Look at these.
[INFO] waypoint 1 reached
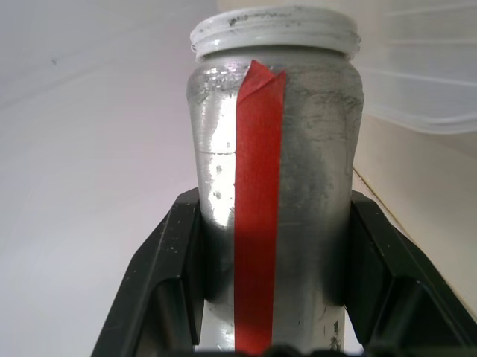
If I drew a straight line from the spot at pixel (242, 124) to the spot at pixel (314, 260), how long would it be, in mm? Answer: 35
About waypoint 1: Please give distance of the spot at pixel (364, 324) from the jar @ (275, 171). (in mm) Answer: 42
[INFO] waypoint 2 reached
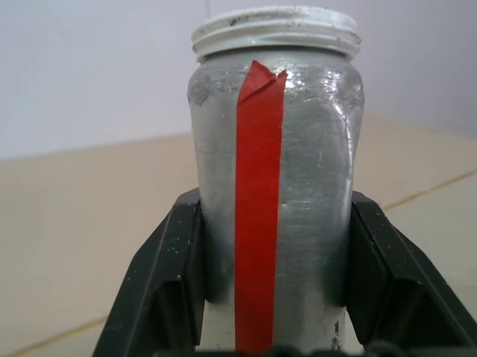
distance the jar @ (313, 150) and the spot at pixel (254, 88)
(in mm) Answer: 17
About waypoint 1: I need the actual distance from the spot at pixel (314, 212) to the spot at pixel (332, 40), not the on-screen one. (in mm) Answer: 37
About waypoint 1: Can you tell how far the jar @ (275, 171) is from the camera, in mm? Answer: 60
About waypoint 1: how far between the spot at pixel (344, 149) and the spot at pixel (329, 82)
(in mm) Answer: 15
